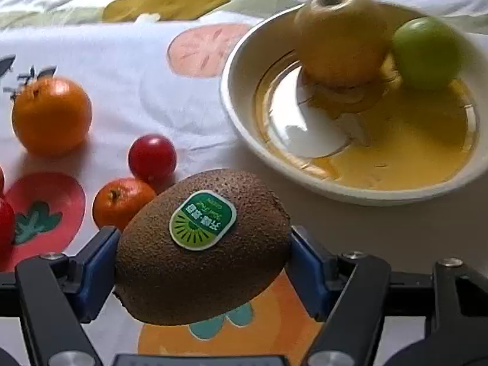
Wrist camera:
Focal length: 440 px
Input: If someone denied that the kiwi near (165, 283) is farther from the camera than the green fruit near (425, 45), would they be right or wrong?
Output: right
Input: Suppose someone exchanges the positions of the kiwi and the green fruit near (425, 45); where would the kiwi sit relative to the green fruit near (425, 45) in the photo, left or right?
Output: right
Input: Looking from the camera, where would a wedge on the kiwi stop it from drifting sideways into the green fruit near (425, 45), left or right?
Output: right
Input: Which of the kiwi or the green fruit near (425, 45) would a ball rolled straight from the camera at constant speed hit first, if aimed at each in turn?
Output: the kiwi
